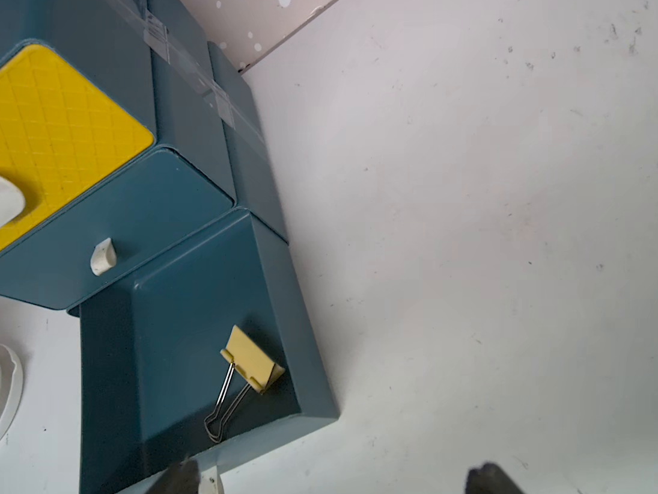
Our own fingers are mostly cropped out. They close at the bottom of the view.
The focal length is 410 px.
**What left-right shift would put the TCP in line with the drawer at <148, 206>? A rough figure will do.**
left by 12 cm

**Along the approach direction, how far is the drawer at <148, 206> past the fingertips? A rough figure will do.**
19 cm

